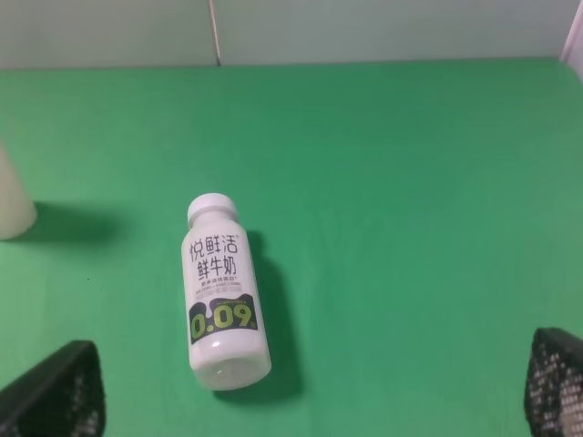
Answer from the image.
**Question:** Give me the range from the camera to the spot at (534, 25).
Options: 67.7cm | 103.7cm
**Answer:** 67.7cm

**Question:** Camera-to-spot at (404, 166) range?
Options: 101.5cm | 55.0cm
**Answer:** 55.0cm

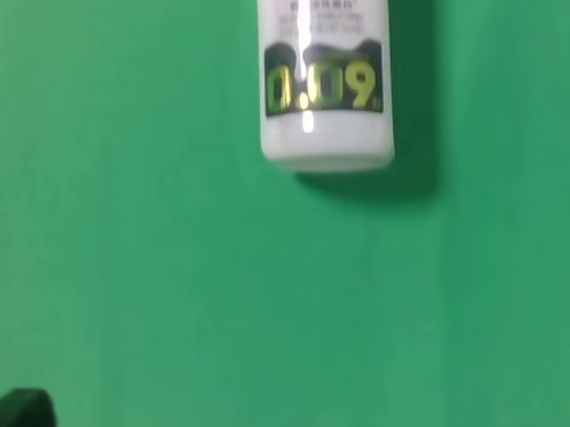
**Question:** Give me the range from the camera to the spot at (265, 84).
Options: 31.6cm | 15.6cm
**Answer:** 31.6cm

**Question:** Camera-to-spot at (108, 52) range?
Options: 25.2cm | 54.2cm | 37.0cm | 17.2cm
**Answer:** 37.0cm

